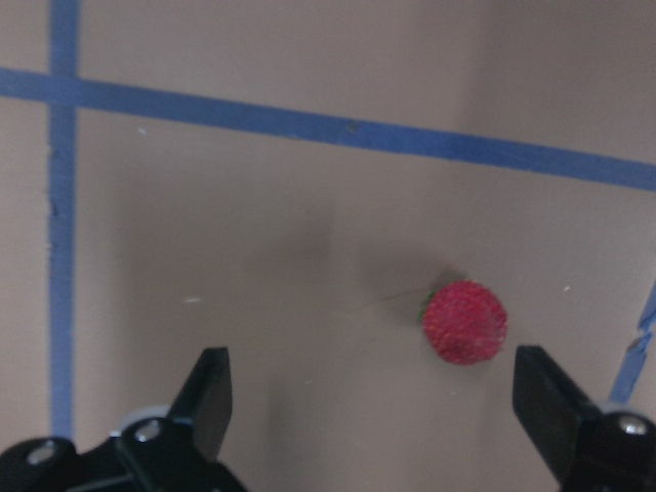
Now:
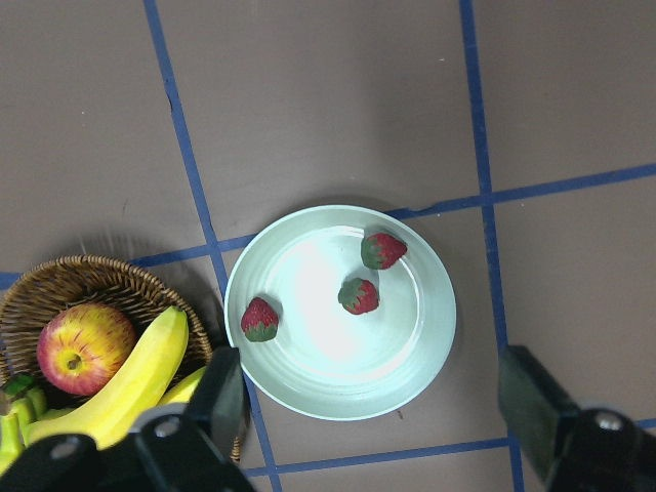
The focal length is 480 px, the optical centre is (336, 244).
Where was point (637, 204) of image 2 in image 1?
[382, 214]
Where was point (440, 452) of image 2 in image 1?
out of view
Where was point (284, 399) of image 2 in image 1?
out of view
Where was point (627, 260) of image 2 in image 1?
[340, 320]
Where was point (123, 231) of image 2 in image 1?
out of view
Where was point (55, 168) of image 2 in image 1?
out of view
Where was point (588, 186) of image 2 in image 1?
[295, 143]
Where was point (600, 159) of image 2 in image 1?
[330, 91]
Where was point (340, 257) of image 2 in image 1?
out of view
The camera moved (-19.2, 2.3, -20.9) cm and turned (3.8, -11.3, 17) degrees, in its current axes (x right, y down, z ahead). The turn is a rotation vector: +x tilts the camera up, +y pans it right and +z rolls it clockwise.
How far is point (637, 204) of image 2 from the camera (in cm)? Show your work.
Match in image 1: (382, 214)
Lens distortion: small
With the camera's turn undone = (382, 214) rotated by (-3.8, 11.3, -17) degrees = (472, 218)
Disparity in x = 472 - 637 = -165 px
Pixels from centre = 472 - 336 = 136 px
Depth = (focal length · move right - pixels from centre · move ahead) / disparity = (480 · (-19.2) - 136 · (-20.9)) / (-165) = (-9216 - (-2842.4)) / (-165) = -6373.6 / (-165) = 38.6 cm
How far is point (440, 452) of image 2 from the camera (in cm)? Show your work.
Match in image 1: out of view, so can't triangulate
Estimated depth ≈ 45.9 cm
